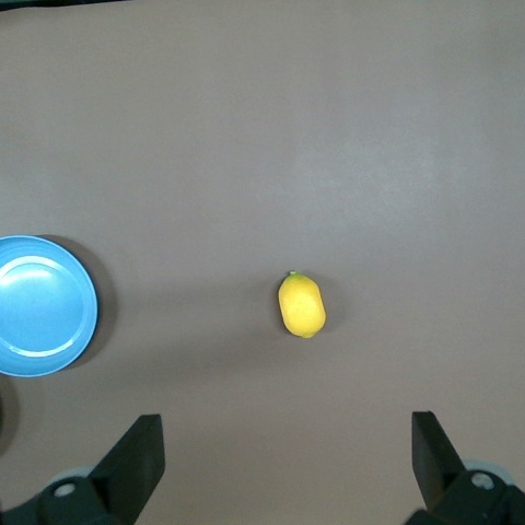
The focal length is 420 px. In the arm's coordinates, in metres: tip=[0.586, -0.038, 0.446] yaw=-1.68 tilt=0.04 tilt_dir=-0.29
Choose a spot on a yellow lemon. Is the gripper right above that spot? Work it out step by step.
Yellow lemon: pixel (302, 304)
Where the gripper would land: (303, 287)
Gap right in the picture ≈ -0.001 m
Gap up in the picture ≈ -0.020 m
Picture right, in the arm's axes = (cos(yaw), sin(yaw)) = (cos(-1.68), sin(-1.68)) = (-0.109, -0.994)
Picture up, in the arm's axes = (-sin(yaw), cos(yaw)) = (0.994, -0.109)
Move = gap right × picture right + gap up × picture up = -0.001 × (-0.109, -0.994) + (-0.020) × (0.994, -0.109) = (-0.020, 0.003) m
New position = tip + move = (0.586, -0.038) + (-0.020, 0.003) = (0.566, -0.035) m
Distance to move = √((-0.020)² + 0.003²) = 0.02022 m
Lined up (within 0.02 m)? 0.02022 ≥ 0.02, so no
